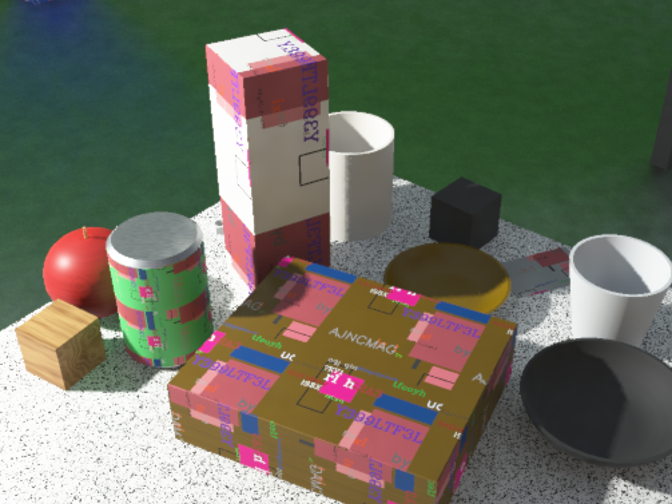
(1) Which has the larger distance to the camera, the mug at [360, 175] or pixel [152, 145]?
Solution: pixel [152, 145]
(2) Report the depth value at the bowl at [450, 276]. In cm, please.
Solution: 84.3
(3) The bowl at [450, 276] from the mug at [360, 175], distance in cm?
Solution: 12.7
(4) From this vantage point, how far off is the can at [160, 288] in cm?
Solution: 70.0
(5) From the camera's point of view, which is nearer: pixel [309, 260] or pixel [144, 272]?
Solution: pixel [144, 272]
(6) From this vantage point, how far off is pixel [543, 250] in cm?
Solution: 88.1
